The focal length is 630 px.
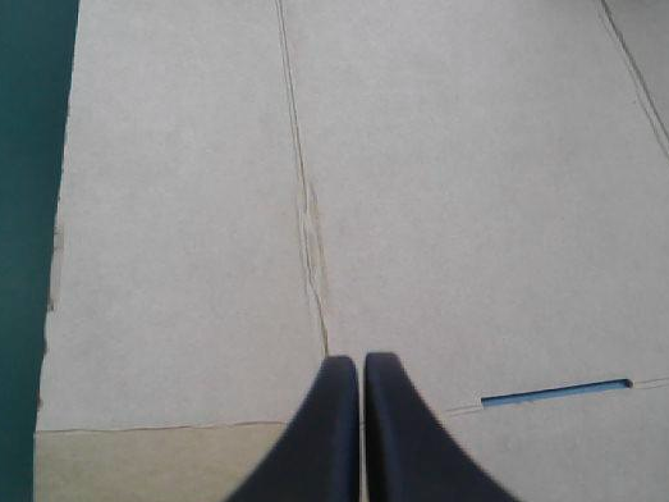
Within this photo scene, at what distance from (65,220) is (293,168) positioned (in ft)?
0.321

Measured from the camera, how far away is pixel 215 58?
12.27 inches

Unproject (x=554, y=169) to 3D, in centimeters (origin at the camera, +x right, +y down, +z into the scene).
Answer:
(9.9, -3.7, 28.2)

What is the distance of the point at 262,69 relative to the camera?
0.308 meters

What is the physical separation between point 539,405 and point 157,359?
14.4 cm

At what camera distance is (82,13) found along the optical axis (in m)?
0.323

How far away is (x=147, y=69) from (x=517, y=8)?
190 millimetres

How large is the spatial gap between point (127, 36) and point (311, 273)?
15.9cm

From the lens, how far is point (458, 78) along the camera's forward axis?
0.306m

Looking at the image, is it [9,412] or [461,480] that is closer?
[461,480]

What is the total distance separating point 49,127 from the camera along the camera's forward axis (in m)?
0.294

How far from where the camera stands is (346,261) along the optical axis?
262 millimetres

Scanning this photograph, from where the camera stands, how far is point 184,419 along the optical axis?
0.769 feet

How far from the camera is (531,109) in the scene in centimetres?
29.7

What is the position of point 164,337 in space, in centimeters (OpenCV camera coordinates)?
(-6.5, 3.3, 24.8)

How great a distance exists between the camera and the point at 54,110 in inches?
11.75

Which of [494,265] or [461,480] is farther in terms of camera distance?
[494,265]

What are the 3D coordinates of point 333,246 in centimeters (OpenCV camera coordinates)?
(-0.1, -0.2, 26.6)

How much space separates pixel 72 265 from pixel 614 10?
0.953 ft

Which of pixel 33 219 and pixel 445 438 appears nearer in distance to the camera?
pixel 445 438
